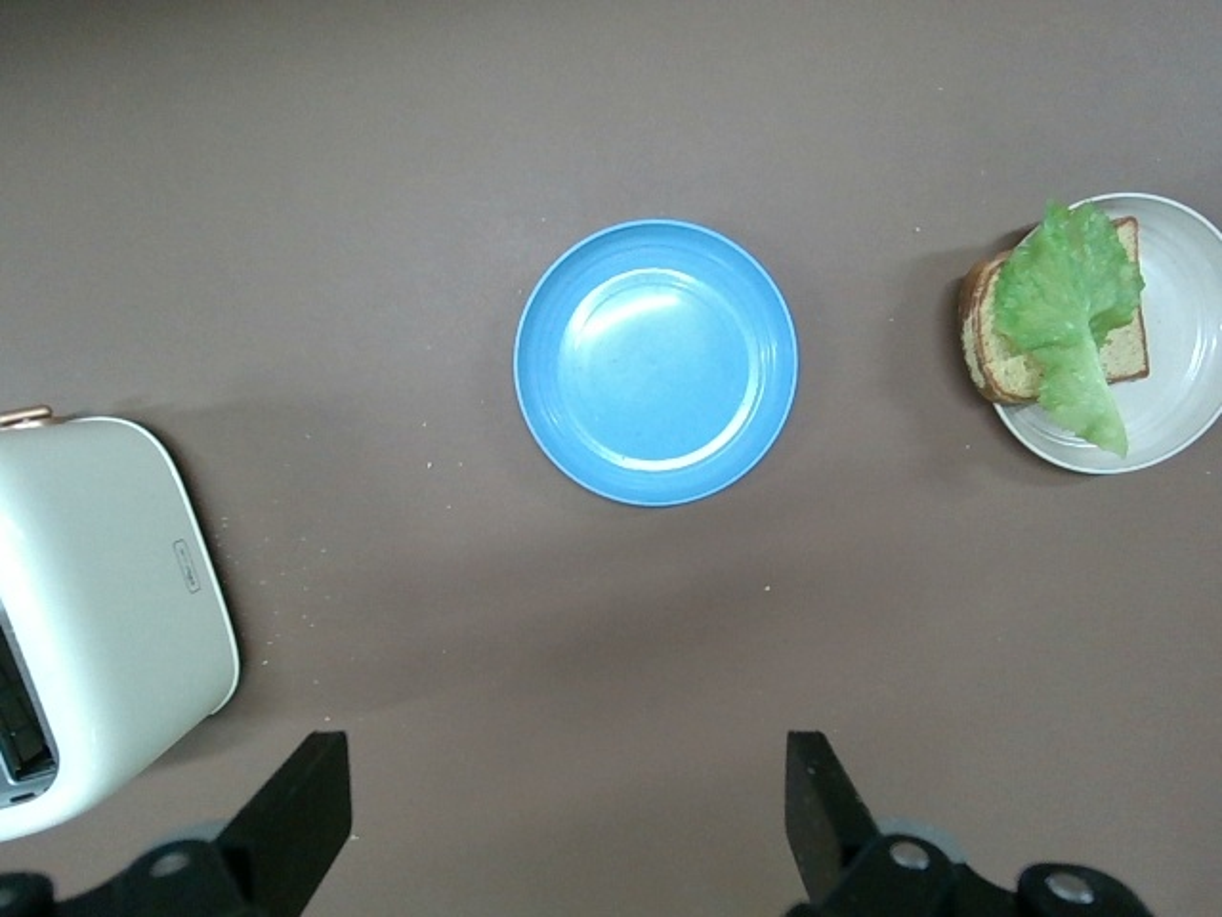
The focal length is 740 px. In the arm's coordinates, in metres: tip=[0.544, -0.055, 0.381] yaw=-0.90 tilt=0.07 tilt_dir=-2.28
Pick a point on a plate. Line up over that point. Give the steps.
Plate: pixel (655, 354)
Where the gripper would land: (595, 473)
Gap right in the picture ≈ 0.044 m
Gap up in the picture ≈ 0.083 m
Picture right, in the arm's axes = (cos(yaw), sin(yaw)) = (cos(-0.90), sin(-0.90)) = (0.622, -0.783)
Picture up, in the arm's axes = (-sin(yaw), cos(yaw)) = (0.783, 0.622)
Move = gap right × picture right + gap up × picture up = 0.044 × (0.622, -0.783) + 0.083 × (0.783, 0.622) = (0.092, 0.017) m
New position = tip + move = (0.544, -0.055) + (0.092, 0.017) = (0.636, -0.038) m
Distance to move = √(0.092² + 0.017²) = 0.094 m
Lined up already (within 0.02 m)? 0.094 ≥ 0.02, so no
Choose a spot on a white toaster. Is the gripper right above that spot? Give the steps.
White toaster: pixel (117, 631)
Where the gripper would land: (595, 473)
Gap right in the picture ≈ -0.279 m
Gap up in the picture ≈ -0.066 m
Picture right, in the arm's axes = (cos(yaw), sin(yaw)) = (cos(-0.90), sin(-0.90)) = (0.622, -0.783)
Picture up, in the arm's axes = (-sin(yaw), cos(yaw)) = (0.783, 0.622)
Move = gap right × picture right + gap up × picture up = -0.279 × (0.622, -0.783) + (-0.066) × (0.783, 0.622) = (-0.225, 0.177) m
New position = tip + move = (0.544, -0.055) + (-0.225, 0.177) = (0.319, 0.122) m
Distance to move = √((-0.225)² + 0.177²) = 0.286 m
Lined up (within 0.02 m)? 0.286 ≥ 0.02, so no
